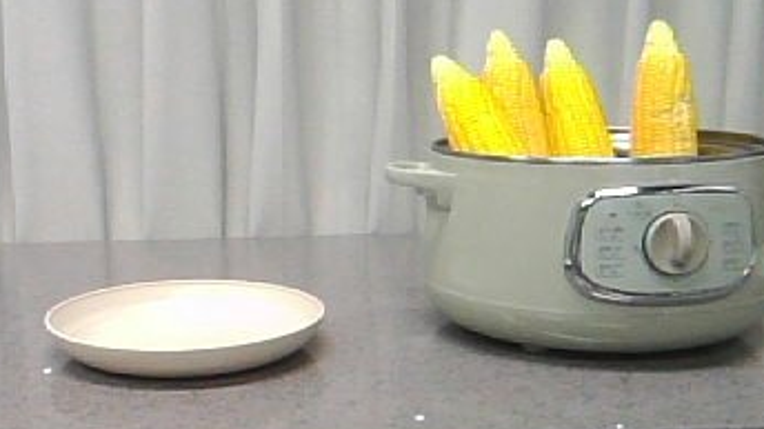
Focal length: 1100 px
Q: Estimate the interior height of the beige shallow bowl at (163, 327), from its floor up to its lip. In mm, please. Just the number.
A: 21
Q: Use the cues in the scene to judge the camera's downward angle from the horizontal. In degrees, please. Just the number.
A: 10
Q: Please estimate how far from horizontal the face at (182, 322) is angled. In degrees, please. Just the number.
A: 5
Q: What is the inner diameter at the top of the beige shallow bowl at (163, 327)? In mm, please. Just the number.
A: 183
